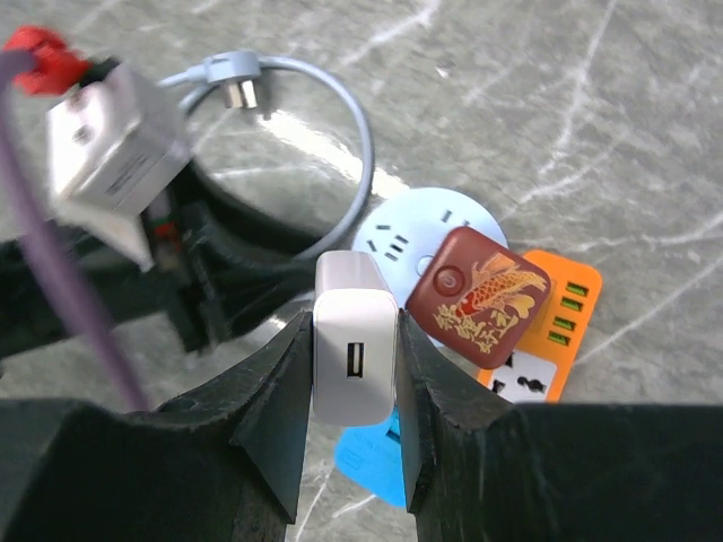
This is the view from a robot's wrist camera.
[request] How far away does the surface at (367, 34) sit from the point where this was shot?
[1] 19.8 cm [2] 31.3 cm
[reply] 2
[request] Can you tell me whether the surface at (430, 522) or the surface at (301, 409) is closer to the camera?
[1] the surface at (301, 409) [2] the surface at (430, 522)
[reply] 2
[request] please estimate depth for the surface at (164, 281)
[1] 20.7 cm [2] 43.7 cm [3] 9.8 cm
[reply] 1
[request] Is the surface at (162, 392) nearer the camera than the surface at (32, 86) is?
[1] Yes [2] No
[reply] 2
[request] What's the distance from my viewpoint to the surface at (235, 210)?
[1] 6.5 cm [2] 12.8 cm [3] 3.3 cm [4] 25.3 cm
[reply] 4
